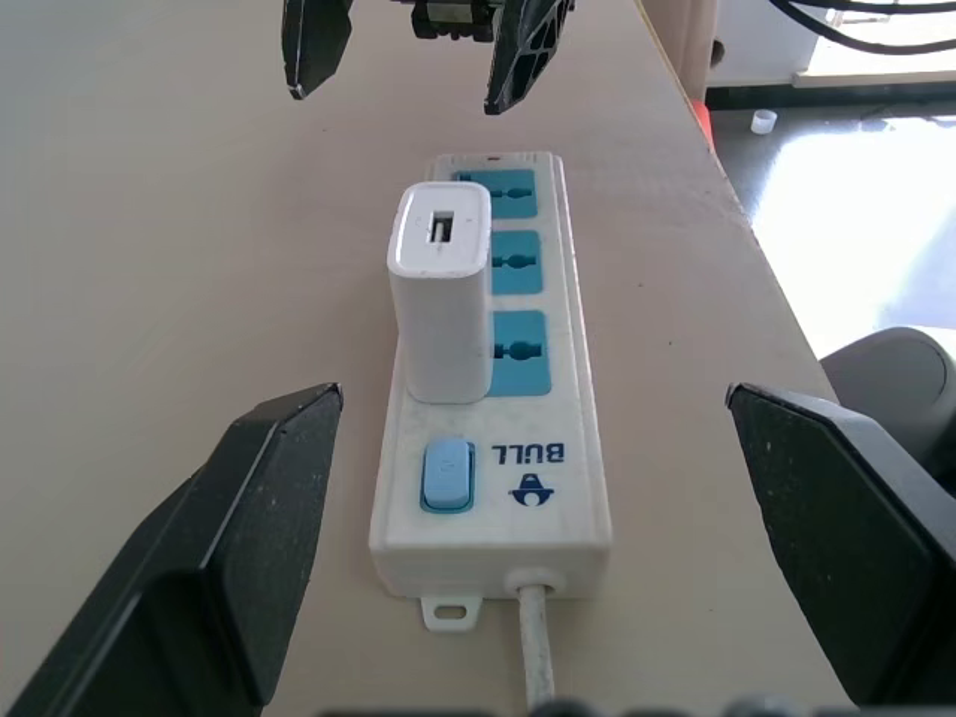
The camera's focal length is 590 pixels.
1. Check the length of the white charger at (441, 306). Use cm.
5.7 centimeters end to end.
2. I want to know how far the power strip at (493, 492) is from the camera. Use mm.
I'd estimate 141 millimeters.
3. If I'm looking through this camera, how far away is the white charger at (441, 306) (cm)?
13.2 centimeters from the camera.
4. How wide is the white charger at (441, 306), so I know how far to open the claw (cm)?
About 2.2 centimeters, judging by the image.
